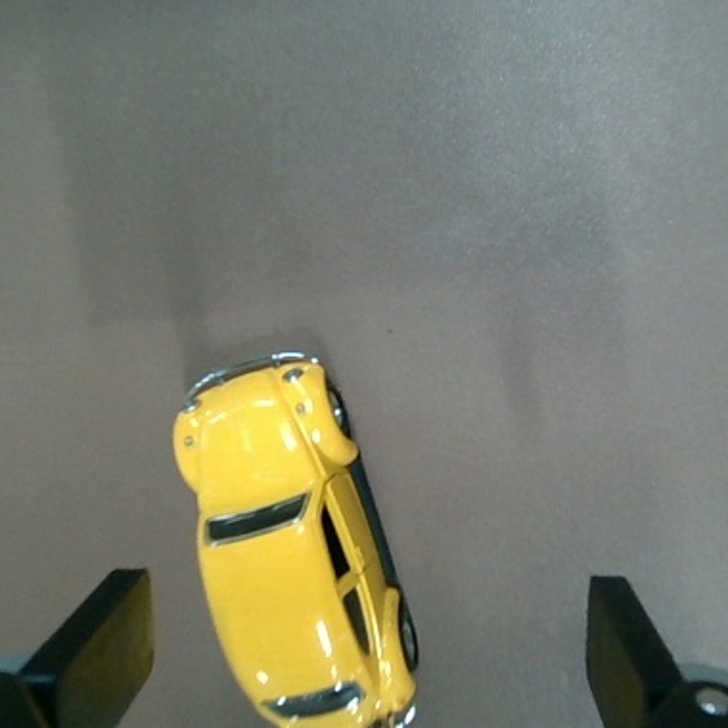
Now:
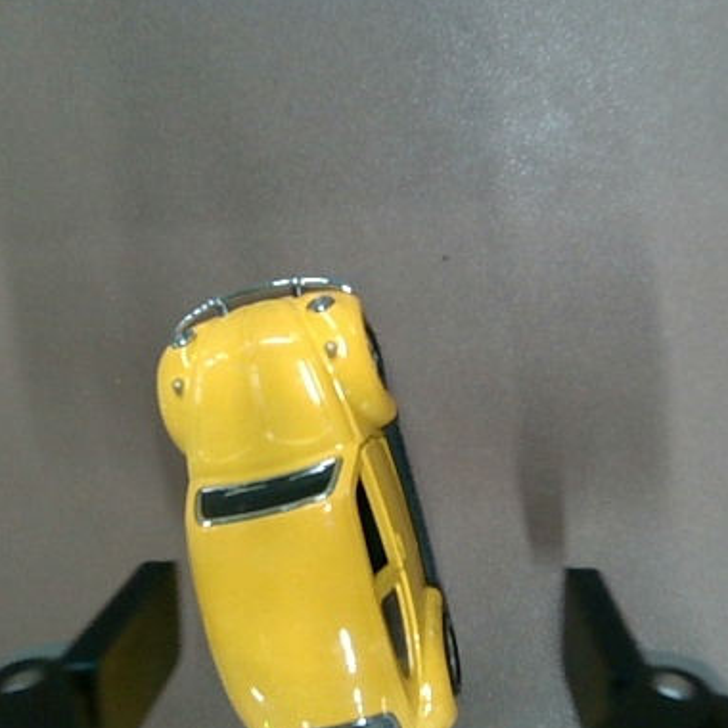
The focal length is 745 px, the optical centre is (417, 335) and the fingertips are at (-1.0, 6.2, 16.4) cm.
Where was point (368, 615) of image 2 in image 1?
[334, 609]
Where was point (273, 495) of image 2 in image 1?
[261, 520]
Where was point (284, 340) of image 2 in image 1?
[266, 402]
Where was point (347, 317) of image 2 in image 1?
[314, 383]
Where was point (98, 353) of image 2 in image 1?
[129, 415]
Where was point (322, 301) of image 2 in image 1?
[294, 372]
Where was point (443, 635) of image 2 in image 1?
[399, 624]
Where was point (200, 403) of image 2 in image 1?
[205, 453]
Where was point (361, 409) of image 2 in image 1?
[325, 453]
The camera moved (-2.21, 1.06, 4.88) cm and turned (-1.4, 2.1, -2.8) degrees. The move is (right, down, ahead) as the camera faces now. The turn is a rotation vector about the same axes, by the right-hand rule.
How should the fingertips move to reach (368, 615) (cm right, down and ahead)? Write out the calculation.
Match in image 1: (334, 609)
Lens distortion: small
Without the rotation = (334, 609) rotated by (1.4, -2.1, 2.8) degrees = (294, 585)
Shift in x = 294 − 368 = -74 px
Pixels from centre = 294 − 417 = -123 px
Depth = (focal length × move right − pixels from centre × move ahead) / shift = (745 × (-2.21) − (-123) × 4.88) / (-74) = (-1646.45 − (-600.24)) / (-74) = -1046.21 / (-74) = 14.1 cm
Right of the camera = (x − centre x) × depth / focal length = (368 − 417) × 14.1 / 745 = -0.9 cm
Down from the camera = (y − centre y) × depth / focal length = (615 − 335) × 14.1 / 745 = 5.3 cm
Offset = (right, down, depth) − fingertips = (-0.9, 5.3, 14.1) − (-1.0, 6.2, 16.4) = (0.1, -0.9, -2.3) cm
Would the fingertips close on that exact spot? maybe
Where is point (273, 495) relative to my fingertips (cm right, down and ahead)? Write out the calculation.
Match in image 1: (261, 520)
Lens distortion: small
Without the rotation = (261, 520) rotated by (1.4, -2.1, 2.8) degrees = (225, 494)
Shift in x = 225 − 273 = -48 px
Pixels from centre = 225 − 417 = -192 px
Depth = (focal length × move right − pixels from centre × move ahead) / shift = (745 × (-2.21) − (-192) × 4.88) / (-48) = (-1646.45 − (-936.96)) / (-48) = -709.49 / (-48) = 14.8 cm
Right of the camera = (x − centre x) × depth / focal length = (273 − 417) × 14.8 / 745 = -2.9 cm
Down from the camera = (y − centre y) × depth / focal length = (495 − 335) × 14.8 / 745 = 3.2 cm
Offset = (right, down, depth) − fingertips = (-2.9, 3.2, 14.8) − (-1.0, 6.2, 16.4) = (-1.9, -3.0, -1.6) cm
Would the fingertips close on that exact spot? no
